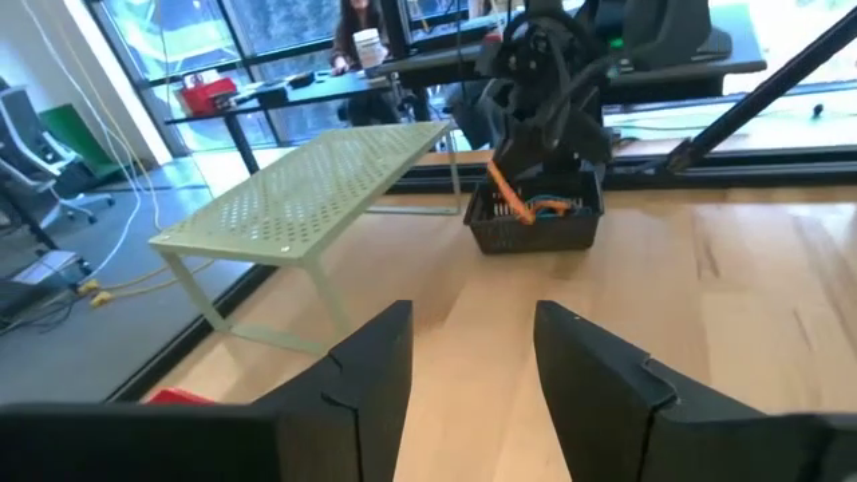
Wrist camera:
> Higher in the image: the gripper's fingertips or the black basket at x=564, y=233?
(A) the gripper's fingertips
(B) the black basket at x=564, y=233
(B) the black basket at x=564, y=233
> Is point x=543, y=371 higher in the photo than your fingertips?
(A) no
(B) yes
(A) no
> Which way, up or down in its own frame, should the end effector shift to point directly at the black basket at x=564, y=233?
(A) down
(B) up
(A) down
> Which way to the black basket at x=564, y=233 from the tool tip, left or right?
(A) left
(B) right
(B) right
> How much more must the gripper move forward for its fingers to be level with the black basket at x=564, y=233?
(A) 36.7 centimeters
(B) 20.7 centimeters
(A) 36.7 centimeters
